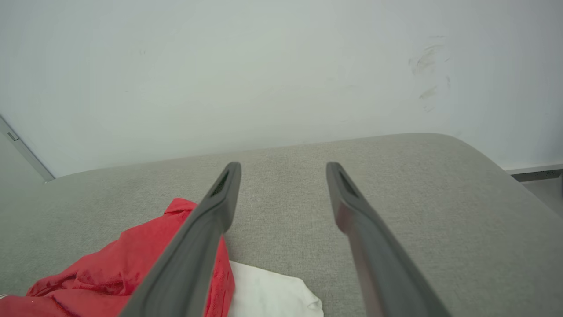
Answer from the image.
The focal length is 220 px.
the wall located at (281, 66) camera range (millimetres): 573
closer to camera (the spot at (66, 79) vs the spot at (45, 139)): spot at (66, 79)
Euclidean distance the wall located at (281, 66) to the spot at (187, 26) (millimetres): 260
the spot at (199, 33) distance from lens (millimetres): 542
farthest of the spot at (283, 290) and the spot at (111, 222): spot at (111, 222)
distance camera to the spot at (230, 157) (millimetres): 492
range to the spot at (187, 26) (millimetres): 536
